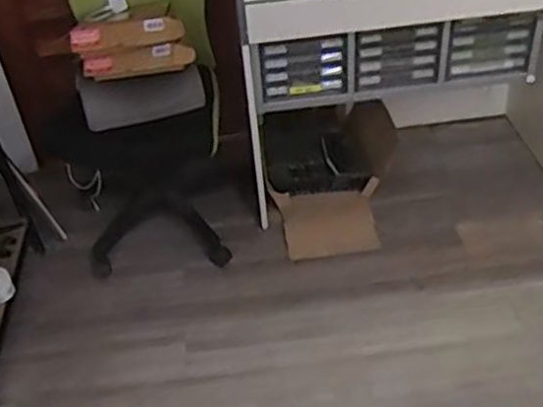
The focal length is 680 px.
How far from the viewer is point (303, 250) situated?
2028 millimetres

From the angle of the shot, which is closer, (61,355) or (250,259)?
(61,355)

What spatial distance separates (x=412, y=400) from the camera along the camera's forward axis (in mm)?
1626

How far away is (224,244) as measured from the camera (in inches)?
77.77

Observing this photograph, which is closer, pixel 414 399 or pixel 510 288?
pixel 414 399

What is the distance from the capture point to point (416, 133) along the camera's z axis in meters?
2.41

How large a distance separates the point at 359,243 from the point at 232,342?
49.7 cm

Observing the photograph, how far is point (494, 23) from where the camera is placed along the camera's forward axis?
6.177 feet

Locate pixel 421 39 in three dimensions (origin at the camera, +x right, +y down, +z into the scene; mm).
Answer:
(416, -454, 1900)

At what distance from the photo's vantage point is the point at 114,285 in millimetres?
1872

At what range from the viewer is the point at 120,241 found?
1964 mm

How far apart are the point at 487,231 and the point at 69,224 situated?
1286 mm

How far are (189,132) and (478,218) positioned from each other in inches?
37.63

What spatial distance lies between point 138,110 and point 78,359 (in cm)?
64.2

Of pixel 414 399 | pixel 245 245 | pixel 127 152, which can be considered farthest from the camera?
pixel 245 245

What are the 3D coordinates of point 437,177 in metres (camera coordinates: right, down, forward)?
(0.529, -0.082, 2.178)

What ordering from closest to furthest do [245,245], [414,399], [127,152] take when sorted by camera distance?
[414,399] < [127,152] < [245,245]

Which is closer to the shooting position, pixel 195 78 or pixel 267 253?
pixel 195 78

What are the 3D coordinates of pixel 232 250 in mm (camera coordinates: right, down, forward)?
(-114, 138, 1991)

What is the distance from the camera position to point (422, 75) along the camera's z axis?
1998 mm

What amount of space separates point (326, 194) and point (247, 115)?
36.7 cm

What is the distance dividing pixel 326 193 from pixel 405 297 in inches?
18.38

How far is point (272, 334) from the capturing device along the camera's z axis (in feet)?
5.93
